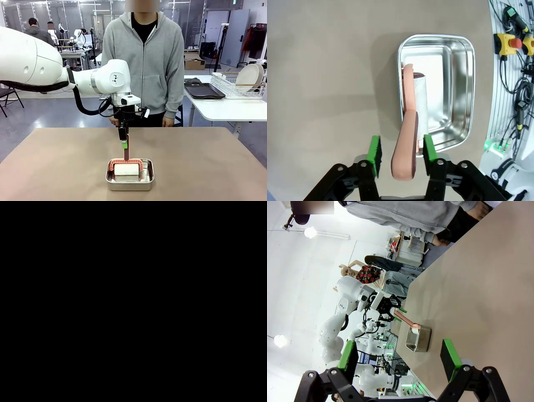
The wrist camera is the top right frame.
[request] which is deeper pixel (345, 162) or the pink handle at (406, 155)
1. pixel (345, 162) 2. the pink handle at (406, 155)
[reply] 1. pixel (345, 162)
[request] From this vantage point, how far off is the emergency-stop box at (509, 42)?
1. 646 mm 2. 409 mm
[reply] 2. 409 mm
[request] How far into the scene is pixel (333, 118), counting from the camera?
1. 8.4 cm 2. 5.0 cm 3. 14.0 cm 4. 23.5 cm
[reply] 4. 23.5 cm
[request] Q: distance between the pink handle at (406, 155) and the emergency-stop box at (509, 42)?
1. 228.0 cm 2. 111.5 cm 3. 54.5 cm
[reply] 3. 54.5 cm
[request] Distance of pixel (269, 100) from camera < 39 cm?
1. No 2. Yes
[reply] 2. Yes
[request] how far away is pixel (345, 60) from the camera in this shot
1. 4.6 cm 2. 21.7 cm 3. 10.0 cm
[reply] 2. 21.7 cm
